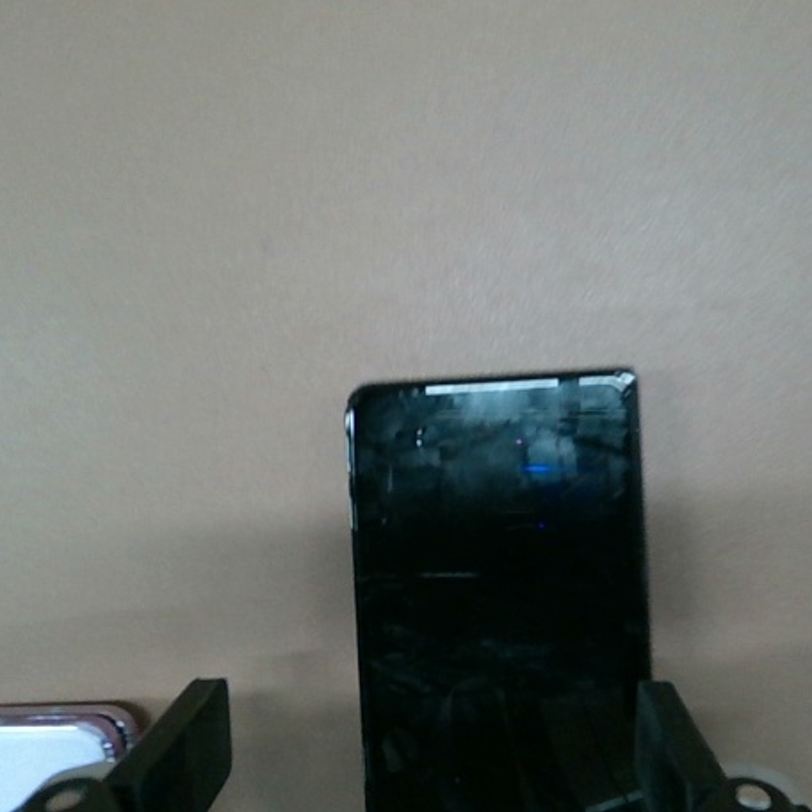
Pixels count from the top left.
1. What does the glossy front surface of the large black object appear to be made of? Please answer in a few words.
Glass or glossy plastic
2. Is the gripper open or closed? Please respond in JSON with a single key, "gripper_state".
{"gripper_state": "open"}
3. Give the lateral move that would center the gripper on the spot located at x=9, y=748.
left: 10.9 cm
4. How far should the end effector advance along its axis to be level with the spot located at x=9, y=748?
0.8 cm
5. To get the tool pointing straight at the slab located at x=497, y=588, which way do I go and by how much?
right: 1.5 cm, up: 2.6 cm
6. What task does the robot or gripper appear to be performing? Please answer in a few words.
Reaching to grasp a phone
